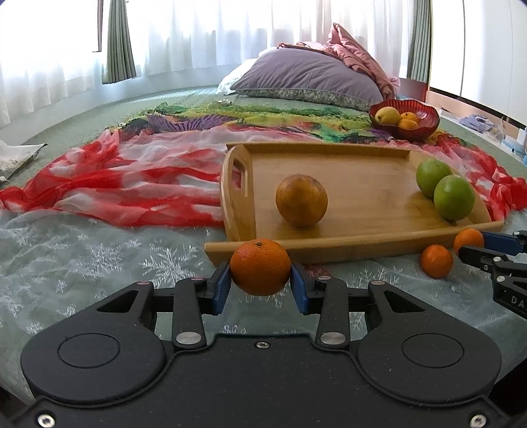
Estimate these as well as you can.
(1) In image coordinates, is the wooden tray at [362, 244] located right or left of the mandarin?
Solution: right
(2) From the camera's viewpoint, does the wooden tray at [362, 244] sit closer or farther than the mandarin?
Solution: farther
(3) From this view, does the mandarin appear wider than 6 centimeters? (Y/N)
Solution: N
